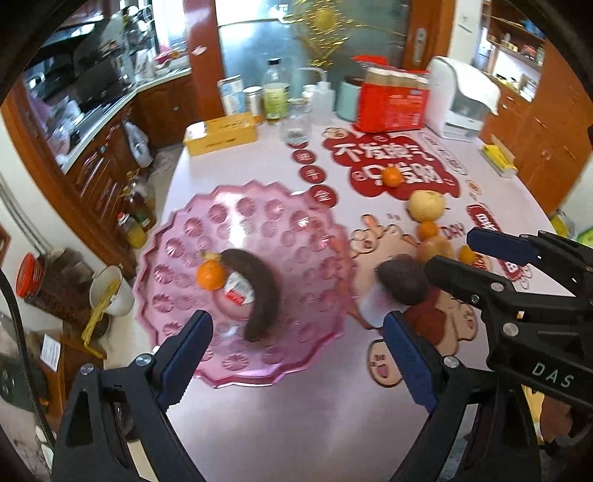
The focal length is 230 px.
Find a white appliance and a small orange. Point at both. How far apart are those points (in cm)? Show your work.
White appliance: pixel (462, 98), depth: about 44.4 cm
Small orange: pixel (211, 275), depth: about 27.8 cm
Difference in the image plane: about 81.3 cm
Depth difference = 44.4 - 27.8 = 16.6 cm
Straight-line distance = sqrt(difference in the image plane^2 + depth difference^2) = sqrt(81.3^2 + 16.6^2) = 83.0 cm
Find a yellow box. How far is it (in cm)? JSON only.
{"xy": [235, 129], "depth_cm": 47.6}
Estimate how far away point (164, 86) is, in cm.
129.0
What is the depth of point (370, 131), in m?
0.545
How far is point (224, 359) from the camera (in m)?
0.215
